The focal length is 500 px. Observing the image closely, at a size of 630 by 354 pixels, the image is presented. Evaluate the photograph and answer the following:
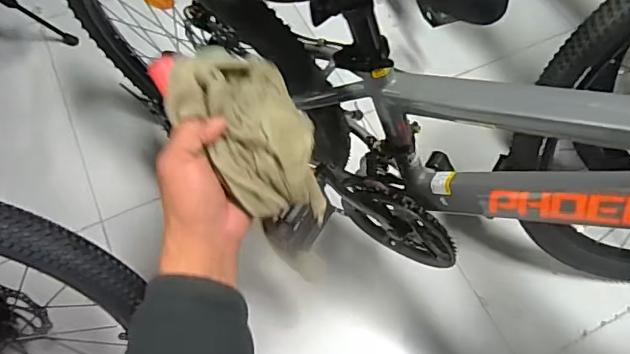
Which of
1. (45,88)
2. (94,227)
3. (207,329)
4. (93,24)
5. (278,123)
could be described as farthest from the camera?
(45,88)

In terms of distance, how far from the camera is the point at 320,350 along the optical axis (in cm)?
89.6

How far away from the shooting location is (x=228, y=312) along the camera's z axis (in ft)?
1.247

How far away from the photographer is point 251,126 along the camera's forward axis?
419 millimetres

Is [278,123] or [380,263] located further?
[380,263]

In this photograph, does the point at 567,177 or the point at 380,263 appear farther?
the point at 380,263

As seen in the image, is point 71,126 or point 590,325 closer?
point 590,325

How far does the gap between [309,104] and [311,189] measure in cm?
14.0

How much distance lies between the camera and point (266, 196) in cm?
41.5

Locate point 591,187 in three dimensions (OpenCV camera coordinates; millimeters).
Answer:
(265, 10, 477)

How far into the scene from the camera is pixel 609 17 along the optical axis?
0.611m

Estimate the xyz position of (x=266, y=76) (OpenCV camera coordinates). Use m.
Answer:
(-0.045, -0.094, 0.463)

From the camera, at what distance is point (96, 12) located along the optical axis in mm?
823

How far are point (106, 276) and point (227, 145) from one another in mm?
240

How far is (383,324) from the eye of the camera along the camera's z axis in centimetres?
92.8

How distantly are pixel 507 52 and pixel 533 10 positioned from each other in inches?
5.43

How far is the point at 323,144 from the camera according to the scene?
0.704 metres

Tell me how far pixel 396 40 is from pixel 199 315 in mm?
940

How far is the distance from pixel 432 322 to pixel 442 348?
4.8cm

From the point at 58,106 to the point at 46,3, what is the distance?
0.860 feet

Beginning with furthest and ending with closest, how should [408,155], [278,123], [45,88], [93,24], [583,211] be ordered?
[45,88] > [93,24] > [408,155] > [583,211] > [278,123]

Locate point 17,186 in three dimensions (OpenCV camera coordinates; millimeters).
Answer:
(-642, 20, 1073)

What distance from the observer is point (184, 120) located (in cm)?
39.4
